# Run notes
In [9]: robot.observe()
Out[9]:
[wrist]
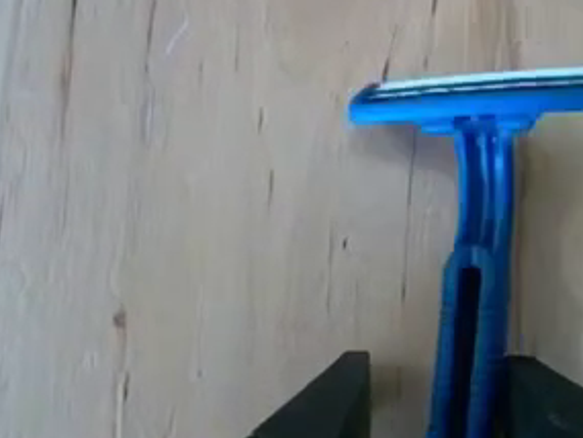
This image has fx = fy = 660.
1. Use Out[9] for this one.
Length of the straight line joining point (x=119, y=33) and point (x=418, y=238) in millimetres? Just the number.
64
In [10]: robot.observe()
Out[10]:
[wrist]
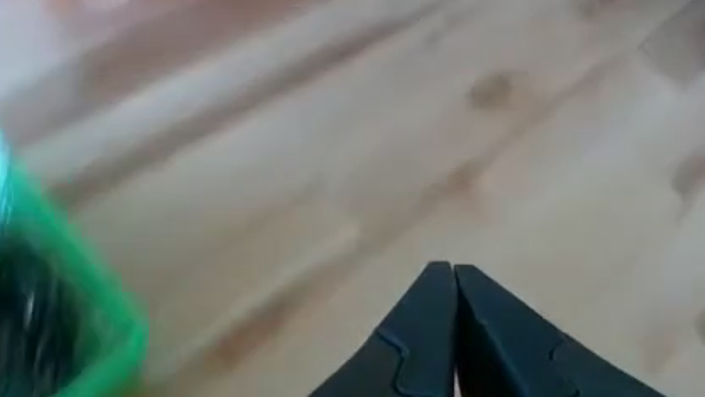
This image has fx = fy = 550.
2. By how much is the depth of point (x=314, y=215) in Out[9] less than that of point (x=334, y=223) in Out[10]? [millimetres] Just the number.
145
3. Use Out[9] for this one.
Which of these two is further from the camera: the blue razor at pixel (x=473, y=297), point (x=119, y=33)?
point (x=119, y=33)
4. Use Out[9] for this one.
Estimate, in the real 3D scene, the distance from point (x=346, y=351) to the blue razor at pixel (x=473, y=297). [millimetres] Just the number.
23
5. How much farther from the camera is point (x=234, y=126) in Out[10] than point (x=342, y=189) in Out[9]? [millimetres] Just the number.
165
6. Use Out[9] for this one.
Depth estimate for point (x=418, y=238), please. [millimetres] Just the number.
111
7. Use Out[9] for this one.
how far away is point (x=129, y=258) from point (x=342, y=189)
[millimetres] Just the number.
38
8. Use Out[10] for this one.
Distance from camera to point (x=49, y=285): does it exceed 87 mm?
yes
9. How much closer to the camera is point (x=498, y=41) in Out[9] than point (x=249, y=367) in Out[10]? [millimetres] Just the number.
114
